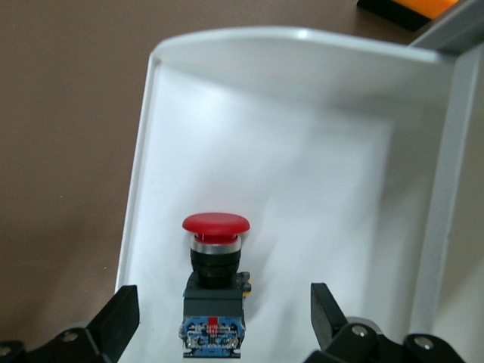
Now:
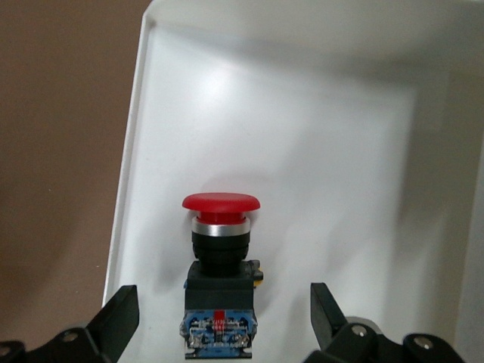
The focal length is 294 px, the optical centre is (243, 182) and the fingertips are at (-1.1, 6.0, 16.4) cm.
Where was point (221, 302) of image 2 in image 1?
[214, 310]
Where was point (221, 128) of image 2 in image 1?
[218, 155]
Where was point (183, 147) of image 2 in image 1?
[184, 171]
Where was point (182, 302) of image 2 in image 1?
[181, 309]
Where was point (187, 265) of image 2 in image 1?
[186, 276]
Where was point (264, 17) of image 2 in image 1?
[256, 59]
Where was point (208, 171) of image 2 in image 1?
[206, 192]
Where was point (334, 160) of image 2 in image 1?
[319, 181]
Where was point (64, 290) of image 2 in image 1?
[74, 289]
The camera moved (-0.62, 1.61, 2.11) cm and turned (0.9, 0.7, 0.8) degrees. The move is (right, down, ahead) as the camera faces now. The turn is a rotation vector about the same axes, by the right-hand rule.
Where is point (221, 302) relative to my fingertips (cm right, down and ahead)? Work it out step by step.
Same point in image 1: (214, 310)
Lens distortion: small
Corrected for the turn = (214, 310) rotated by (-0.9, -0.7, -0.8) degrees = (212, 316)
Parallax in y = 316 - 302 = 14 px
Pixels from centre = 316 - 182 = 134 px
Depth = (focal length · move down - pixels from centre · move ahead) / parallax = (294 · 1.61 - 134 · 2.11) / 14 = (473.34 - 282.74) / 14 = 190.6 / 14 = 13.6 cm
Right of the camera = (x - centre x) · depth / focal length = (221 - 243) · 13.6 / 294 = -1.0 cm
Down from the camera = (y - centre y) · depth / focal length = (302 - 182) · 13.6 / 294 = 5.6 cm
From the fingertips = (right, down, depth) - fingertips = (-1.0, 5.6, 13.6) - (-1.1, 6.0, 16.4) = (0.1, -0.4, -2.8) cm
Between the fingers? maybe
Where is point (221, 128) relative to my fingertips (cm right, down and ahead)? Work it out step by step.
Same point in image 1: (218, 155)
Lens distortion: small
Corrected for the turn = (218, 155) rotated by (-0.9, -0.7, -0.8) degrees = (214, 160)
Parallax in y = 160 - 128 = 32 px
Pixels from centre = 160 - 182 = -22 px
Depth = (focal length · move down - pixels from centre · move ahead) / parallax = (294 · 1.61 - (-22) · 2.11) / 32 = (473.34 - (-46.42)) / 32 = 519.76 / 32 = 16.2 cm
Right of the camera = (x - centre x) · depth / focal length = (221 - 243) · 16.2 / 294 = -1.2 cm
Down from the camera = (y - centre y) · depth / focal length = (128 - 182) · 16.2 / 294 = -3.0 cm
From the fingertips = (right, down, depth) - fingertips = (-1.2, -3.0, 16.2) - (-1.1, 6.0, 16.4) = (-0.1, -9.0, -0.2) cm
Between the fingers? no
